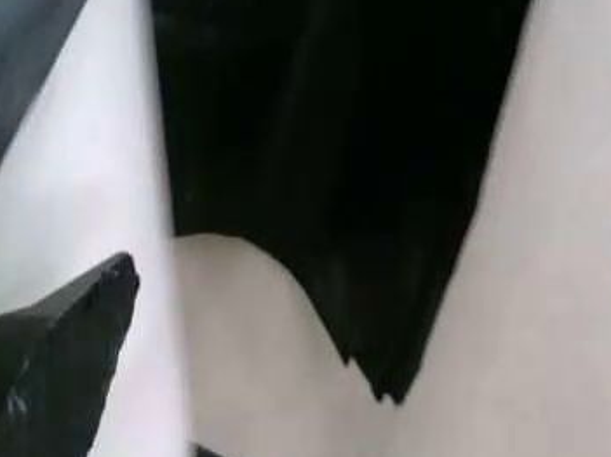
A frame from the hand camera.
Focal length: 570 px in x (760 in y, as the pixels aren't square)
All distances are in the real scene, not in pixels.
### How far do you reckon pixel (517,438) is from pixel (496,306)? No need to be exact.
9 centimetres

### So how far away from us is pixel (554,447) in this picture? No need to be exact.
42 centimetres

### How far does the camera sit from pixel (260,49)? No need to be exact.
34 centimetres

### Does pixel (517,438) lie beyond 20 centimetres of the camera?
yes

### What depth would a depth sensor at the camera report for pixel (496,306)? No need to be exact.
40 centimetres

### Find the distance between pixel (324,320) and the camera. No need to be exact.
41 centimetres

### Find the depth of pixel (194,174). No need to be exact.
38 centimetres

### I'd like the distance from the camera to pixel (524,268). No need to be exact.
39 centimetres

